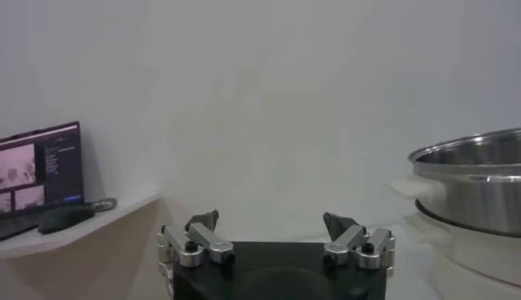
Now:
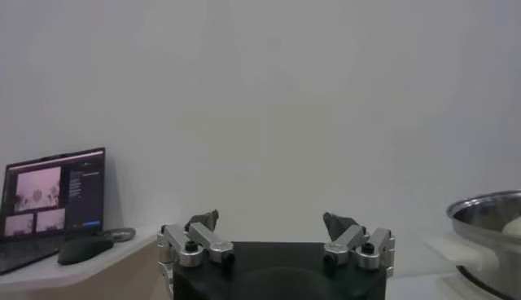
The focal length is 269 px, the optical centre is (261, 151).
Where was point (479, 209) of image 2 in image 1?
[438, 155]
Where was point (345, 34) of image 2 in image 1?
out of view
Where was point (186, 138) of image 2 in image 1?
[162, 108]
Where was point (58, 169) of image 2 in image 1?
[31, 146]
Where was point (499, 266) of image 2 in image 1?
[446, 193]
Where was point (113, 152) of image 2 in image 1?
[88, 126]
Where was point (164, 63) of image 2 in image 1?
[132, 31]
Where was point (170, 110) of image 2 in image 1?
[143, 80]
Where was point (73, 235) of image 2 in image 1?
[54, 208]
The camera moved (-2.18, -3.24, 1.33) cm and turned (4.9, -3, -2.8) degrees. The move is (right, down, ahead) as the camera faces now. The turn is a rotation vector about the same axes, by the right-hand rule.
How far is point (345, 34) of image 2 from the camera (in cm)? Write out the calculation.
Match in image 1: out of view, so can't triangulate
Depth ≈ 68.7 cm
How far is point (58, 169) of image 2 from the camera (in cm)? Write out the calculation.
Match in image 1: (31, 146)
Lens distortion: small
Corrected for the turn = (31, 146) rotated by (-4.9, 3, 2.8) degrees = (54, 158)
Disparity in y = 158 − 169 = -11 px
Pixels from centre = 158 − 151 = 7 px
Depth = (focal length × move down − pixels from centre × move ahead) / disparity = (269 × (-3.24) − 7 × 1.33) / (-11) = (-871.56 − 9.31) / (-11) = -880.87 / (-11) = 80.1 cm
